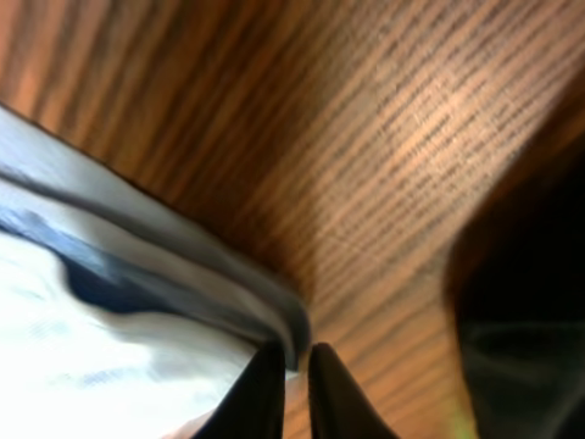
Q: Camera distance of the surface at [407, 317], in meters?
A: ~0.107 m
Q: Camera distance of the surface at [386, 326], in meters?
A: ~0.109 m
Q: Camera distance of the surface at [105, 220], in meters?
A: ~0.080 m
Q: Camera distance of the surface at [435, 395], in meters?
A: ~0.136 m
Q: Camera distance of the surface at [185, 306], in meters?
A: ~0.096 m
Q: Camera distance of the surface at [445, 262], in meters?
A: ~0.094 m
